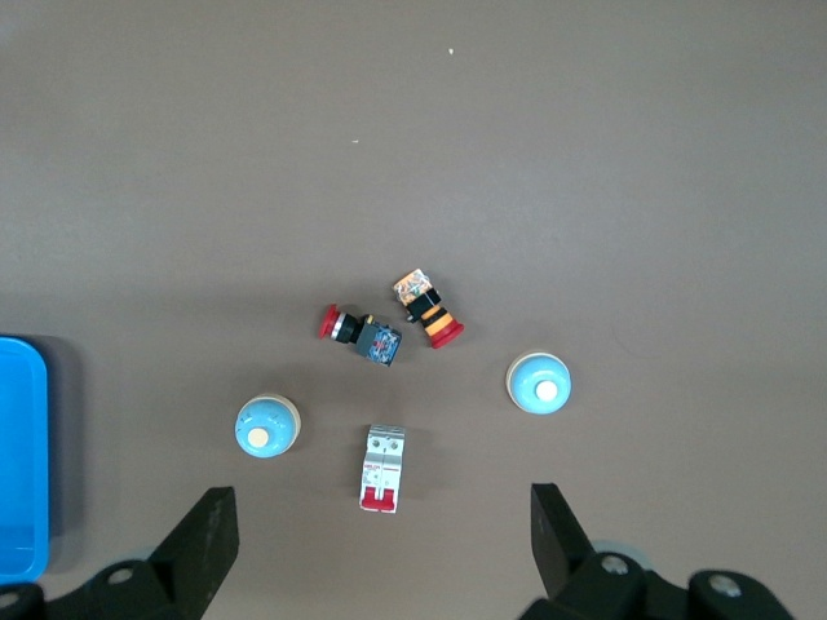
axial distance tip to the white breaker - 31 cm
